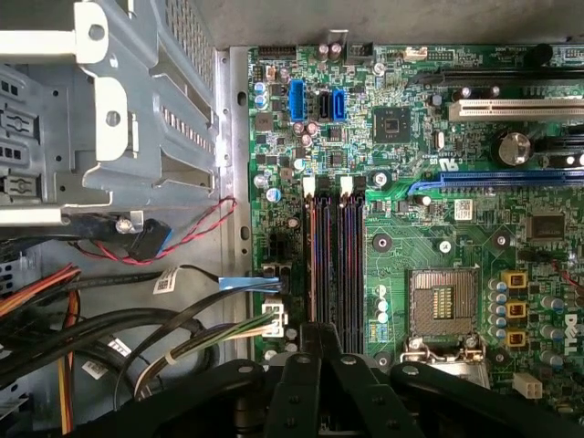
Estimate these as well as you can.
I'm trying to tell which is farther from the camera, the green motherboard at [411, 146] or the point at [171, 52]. the green motherboard at [411, 146]
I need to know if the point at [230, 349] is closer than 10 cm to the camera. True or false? false
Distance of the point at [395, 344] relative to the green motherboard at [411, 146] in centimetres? 12.4 cm
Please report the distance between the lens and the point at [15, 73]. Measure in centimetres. 20.7 cm
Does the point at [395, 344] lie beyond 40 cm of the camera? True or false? false
